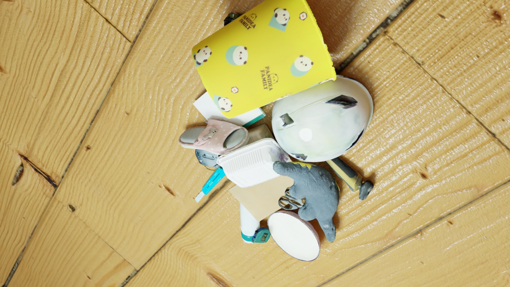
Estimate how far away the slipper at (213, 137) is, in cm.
105.7
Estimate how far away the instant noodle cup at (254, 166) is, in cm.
98.8
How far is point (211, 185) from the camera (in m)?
1.222
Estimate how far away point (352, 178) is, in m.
0.974
